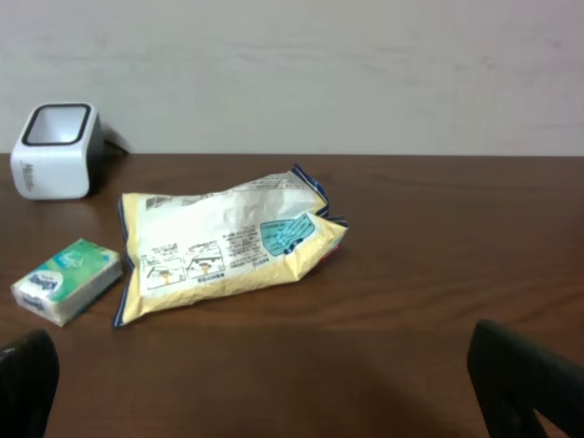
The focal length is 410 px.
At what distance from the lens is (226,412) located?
25.2 centimetres

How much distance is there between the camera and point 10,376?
0.072m

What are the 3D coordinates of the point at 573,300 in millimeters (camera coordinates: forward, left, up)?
(359, -234, -68)

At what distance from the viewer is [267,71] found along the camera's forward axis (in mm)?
540

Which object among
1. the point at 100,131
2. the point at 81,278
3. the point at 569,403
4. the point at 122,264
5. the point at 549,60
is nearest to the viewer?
the point at 569,403

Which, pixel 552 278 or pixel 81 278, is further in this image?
pixel 552 278

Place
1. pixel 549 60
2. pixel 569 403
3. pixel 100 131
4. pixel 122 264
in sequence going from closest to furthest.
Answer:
pixel 569 403
pixel 122 264
pixel 100 131
pixel 549 60

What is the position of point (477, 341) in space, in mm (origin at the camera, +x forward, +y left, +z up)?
(97, -42, -28)

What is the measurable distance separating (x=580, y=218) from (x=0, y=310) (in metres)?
0.590

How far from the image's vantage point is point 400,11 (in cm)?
51.5

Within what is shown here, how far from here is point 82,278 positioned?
0.309m

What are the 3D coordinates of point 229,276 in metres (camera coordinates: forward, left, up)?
(0.321, 0.050, -0.046)

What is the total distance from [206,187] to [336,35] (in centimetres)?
25.8

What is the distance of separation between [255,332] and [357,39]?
40.3 cm

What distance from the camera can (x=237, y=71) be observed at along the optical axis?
537mm

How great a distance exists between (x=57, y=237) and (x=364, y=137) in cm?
42.4

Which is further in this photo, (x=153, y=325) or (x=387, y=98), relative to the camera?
(x=387, y=98)

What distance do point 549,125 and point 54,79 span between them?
70.0 cm

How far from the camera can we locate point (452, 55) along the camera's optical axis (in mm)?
547

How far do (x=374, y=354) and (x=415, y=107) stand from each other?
39.5cm

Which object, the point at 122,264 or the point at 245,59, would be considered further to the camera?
the point at 245,59

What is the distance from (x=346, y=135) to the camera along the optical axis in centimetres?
59.5

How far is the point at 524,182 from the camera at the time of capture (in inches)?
21.70
